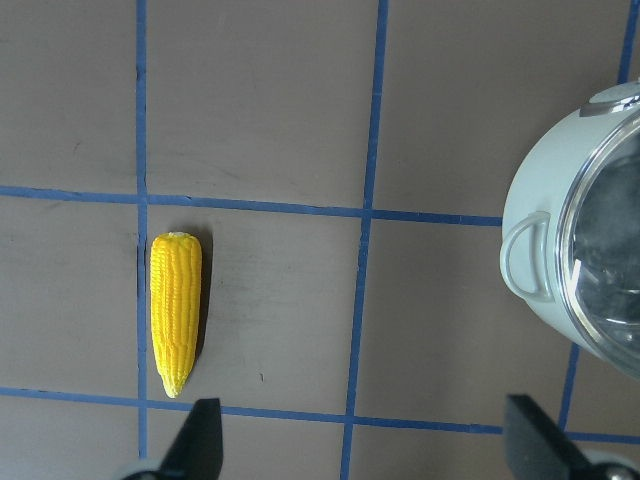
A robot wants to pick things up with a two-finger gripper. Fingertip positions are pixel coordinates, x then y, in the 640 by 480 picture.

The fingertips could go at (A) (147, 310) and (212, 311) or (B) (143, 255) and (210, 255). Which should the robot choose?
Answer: A

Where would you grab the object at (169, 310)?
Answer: [[149, 311], [210, 317]]

